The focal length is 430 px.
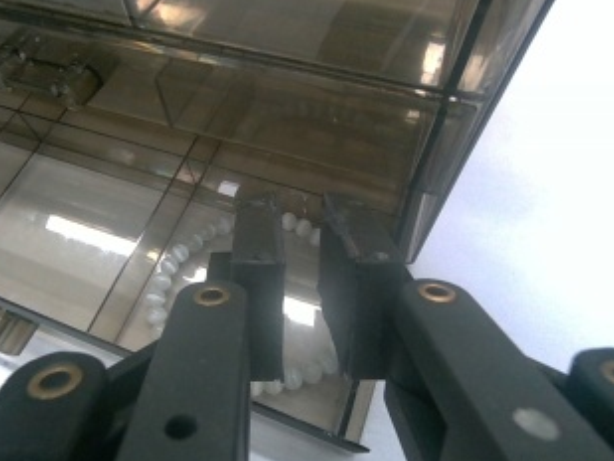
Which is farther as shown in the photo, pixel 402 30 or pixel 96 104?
pixel 96 104

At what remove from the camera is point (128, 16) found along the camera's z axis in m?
0.096

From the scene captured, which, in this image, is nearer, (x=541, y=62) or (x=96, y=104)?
(x=96, y=104)

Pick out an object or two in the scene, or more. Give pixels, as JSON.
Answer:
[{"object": "bead string", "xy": [175, 263]}]

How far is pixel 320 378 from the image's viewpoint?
0.130 meters

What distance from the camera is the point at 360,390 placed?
12.7 centimetres

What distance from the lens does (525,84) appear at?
0.197m

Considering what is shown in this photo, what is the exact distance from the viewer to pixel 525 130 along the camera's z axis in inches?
7.20

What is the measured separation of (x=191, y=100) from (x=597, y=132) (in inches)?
6.38

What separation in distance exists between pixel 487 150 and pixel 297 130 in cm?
9.8

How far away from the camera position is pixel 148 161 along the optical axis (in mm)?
167

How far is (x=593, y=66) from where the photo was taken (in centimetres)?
20.3

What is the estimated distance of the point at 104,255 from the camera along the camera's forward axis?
14.7cm

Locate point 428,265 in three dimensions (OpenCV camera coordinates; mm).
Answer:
(40, 12, 150)

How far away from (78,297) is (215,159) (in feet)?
0.231

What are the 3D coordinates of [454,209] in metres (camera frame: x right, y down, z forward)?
(0.053, -0.008, 0.162)

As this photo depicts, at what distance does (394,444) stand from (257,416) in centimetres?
3.9

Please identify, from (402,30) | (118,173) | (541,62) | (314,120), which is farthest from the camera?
(541,62)
